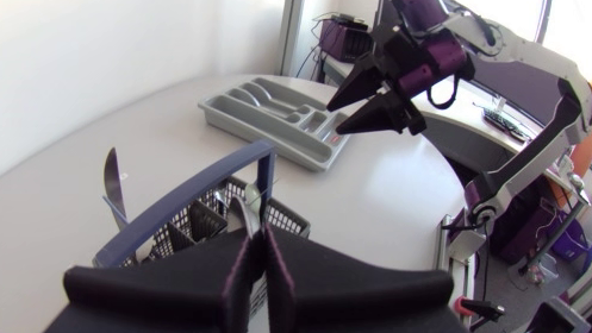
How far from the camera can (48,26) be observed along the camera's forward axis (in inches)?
13.77

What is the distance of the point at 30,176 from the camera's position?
38.4cm

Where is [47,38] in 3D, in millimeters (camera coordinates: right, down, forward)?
(-553, -295, 362)

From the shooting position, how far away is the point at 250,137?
2.038 ft

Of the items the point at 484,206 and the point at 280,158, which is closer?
the point at 484,206

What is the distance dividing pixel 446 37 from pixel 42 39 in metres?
0.766

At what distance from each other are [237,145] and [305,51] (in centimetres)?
111.1

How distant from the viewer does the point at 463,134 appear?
199.4 cm

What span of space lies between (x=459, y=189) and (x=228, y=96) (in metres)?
0.695

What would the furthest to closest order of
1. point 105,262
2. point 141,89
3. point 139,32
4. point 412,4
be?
1. point 141,89
2. point 139,32
3. point 412,4
4. point 105,262

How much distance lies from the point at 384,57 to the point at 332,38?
3.983 feet

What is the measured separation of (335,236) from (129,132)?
1.779ft

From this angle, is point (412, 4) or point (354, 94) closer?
point (412, 4)

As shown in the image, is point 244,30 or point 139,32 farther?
point 244,30

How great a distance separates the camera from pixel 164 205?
0.183 m

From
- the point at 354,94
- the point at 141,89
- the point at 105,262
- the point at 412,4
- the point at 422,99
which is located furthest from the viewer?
the point at 422,99

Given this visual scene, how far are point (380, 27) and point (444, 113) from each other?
1064 millimetres

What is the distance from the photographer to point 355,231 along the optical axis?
48.8 cm

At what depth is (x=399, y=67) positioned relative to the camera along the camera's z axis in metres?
0.283

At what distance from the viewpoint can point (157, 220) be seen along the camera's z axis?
0.566 feet

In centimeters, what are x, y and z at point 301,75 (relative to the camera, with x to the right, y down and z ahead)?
(4.4, -52.9, 151.5)

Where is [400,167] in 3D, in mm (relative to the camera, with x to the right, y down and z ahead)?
(282, 3, 688)

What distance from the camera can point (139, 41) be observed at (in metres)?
0.628
